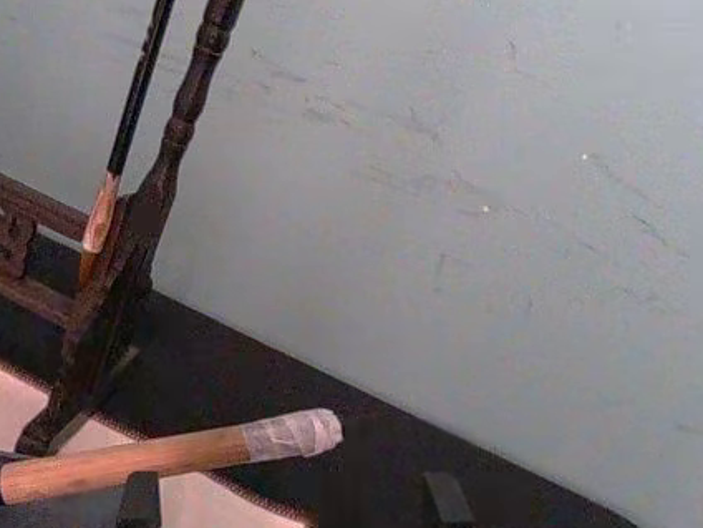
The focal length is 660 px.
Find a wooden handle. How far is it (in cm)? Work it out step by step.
Pixel: (304, 434)
Endpoints: (0, 487), (339, 427)
Size in pixels = sqrt((339 - 0)^2 + (487 - 427)^2) = 344 px
Actual size: about 11.4 cm
Depth = focal length * actual size / size in pixels = 660 * 11.4 / 344 = 21.9 cm
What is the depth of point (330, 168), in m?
0.430
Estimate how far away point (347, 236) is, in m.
0.444
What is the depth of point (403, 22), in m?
0.387
